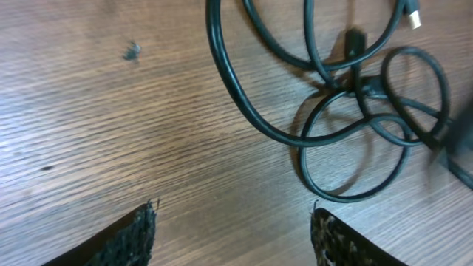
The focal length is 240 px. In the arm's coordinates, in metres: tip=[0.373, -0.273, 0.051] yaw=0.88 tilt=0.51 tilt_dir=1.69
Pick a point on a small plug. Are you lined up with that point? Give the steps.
Small plug: pixel (412, 11)
Going straight down, the gripper lands at: (200, 177)
Offset right in the picture ≈ 0.172 m
Offset up in the picture ≈ 0.124 m
Picture right, in the arm's axes = (cos(yaw), sin(yaw)) = (cos(0.88), sin(0.88)) = (0.637, 0.771)
Picture up, in the arm's axes = (-sin(yaw), cos(yaw)) = (-0.771, 0.637)
Move = offset right × picture right + offset up × picture up = 0.172 × (0.637, 0.771) + 0.124 × (-0.771, 0.637) = (0.014, 0.212) m
Target = tip + move = (0.373, -0.273) + (0.014, 0.212) = (0.387, -0.061) m
Distance to move = √(0.014² + 0.212²) = 0.212 m
Lined up (within 0.02 m)? 0.212 ≥ 0.02, so no
